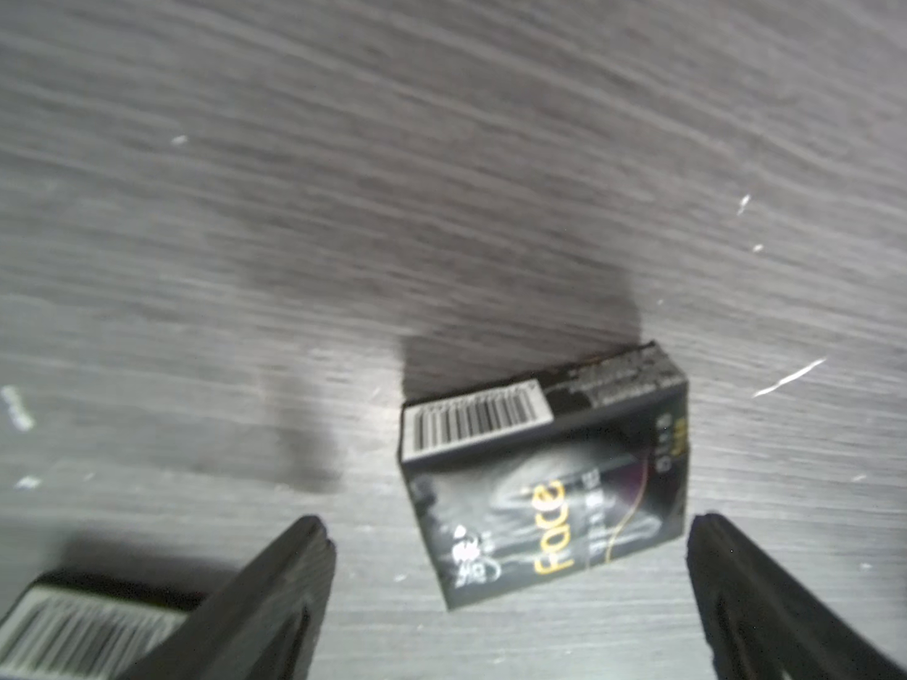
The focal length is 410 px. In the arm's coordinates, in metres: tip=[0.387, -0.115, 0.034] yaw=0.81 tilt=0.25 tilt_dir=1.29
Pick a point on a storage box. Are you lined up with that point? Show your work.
Storage box: at (547, 460)
Spot straight below the gripper: (500, 542)
Gap right in the image ≈ 0.008 m
Gap up in the image ≈ 0.023 m
Image right, in the arm's axes = (cos(yaw), sin(yaw)) = (cos(0.81), sin(0.81)) = (0.689, 0.724)
Image up, in the arm's axes = (-sin(yaw), cos(yaw)) = (-0.724, 0.689)
Move = gap right × image right + gap up × image up = 0.008 × (0.689, 0.724) + 0.023 × (-0.724, 0.689) = (-0.011, 0.022) m
New position = tip + move = (0.387, -0.115) + (-0.011, 0.022) = (0.376, -0.093) m
Distance to move = √((-0.011)² + 0.022²) = 0.025 m
Lined up (within 0.02 m)? 0.025 ≥ 0.02, so no
